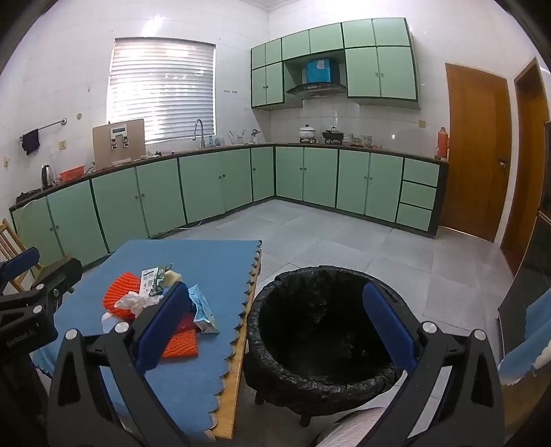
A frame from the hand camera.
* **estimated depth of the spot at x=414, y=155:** 61.2 inches
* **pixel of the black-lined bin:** x=320, y=330
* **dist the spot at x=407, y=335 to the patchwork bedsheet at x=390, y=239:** Not in view
